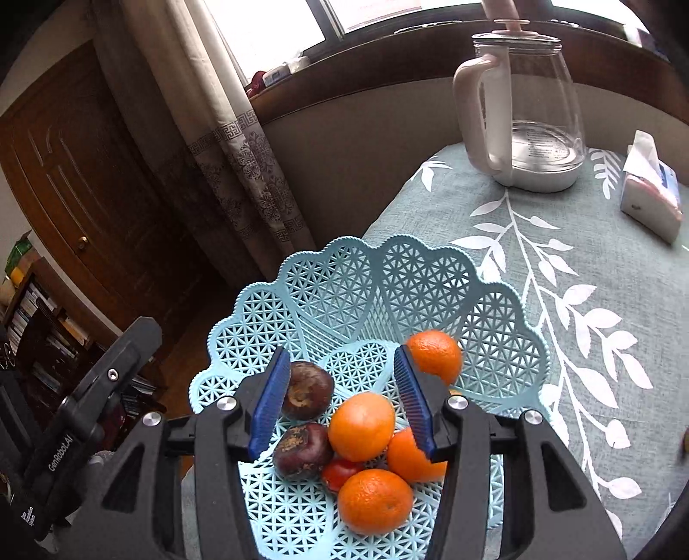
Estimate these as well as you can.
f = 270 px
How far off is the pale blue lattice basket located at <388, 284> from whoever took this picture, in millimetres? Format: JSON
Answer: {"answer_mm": 194}
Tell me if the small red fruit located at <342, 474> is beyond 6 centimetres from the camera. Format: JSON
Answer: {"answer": true}
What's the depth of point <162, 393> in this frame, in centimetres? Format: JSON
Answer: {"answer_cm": 127.5}
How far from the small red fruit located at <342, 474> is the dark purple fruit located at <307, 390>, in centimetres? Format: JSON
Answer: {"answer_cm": 6.1}
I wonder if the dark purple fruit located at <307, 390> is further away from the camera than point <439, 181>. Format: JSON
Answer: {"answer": false}
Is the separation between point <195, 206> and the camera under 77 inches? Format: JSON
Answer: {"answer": true}
